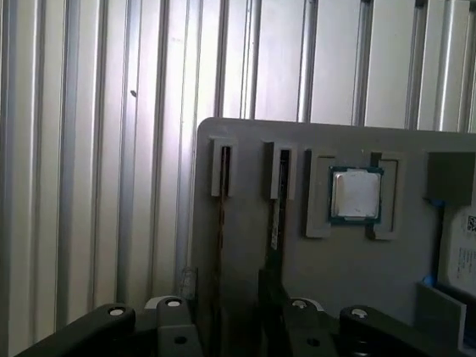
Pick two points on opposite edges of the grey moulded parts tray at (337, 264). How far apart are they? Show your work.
Physical size ≈ 17.1 cm
Edge pixels: (193, 231), (437, 246)
Size in the image = √((437 - 193)² + (246 - 231)²) = 244 px
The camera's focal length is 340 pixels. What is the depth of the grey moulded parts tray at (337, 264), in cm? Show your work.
Depth = focal length · physical size / size in the image = 340 · 17.1 / 244 = 23.8 cm
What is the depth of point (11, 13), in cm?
21.7
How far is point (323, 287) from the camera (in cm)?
22.8
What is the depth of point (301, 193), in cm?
22.1
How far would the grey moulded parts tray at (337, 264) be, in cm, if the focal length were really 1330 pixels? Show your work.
Depth = focal length · physical size / size in the image = 1330 · 17.1 / 244 = 93.2 cm
